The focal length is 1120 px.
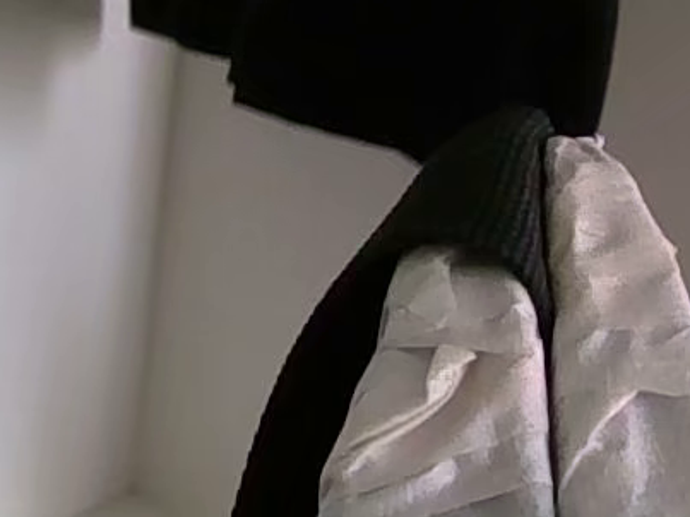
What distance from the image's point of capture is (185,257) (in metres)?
0.836

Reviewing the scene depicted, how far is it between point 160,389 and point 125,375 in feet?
0.101

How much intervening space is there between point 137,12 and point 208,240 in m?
0.204

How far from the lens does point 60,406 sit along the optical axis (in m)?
0.810

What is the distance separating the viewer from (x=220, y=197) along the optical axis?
2.640 ft

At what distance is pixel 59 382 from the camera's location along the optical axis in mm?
802

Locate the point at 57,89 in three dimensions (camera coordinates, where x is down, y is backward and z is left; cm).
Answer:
(-10.7, -71.4, 18.1)

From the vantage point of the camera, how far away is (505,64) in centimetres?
38.2

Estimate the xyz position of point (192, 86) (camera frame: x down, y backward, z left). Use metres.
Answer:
(-0.124, -0.803, 0.108)

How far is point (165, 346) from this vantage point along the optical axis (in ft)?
2.842

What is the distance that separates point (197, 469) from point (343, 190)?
27.1 cm

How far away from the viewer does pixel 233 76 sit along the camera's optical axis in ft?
1.507

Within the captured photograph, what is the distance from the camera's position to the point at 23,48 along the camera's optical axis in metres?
0.682
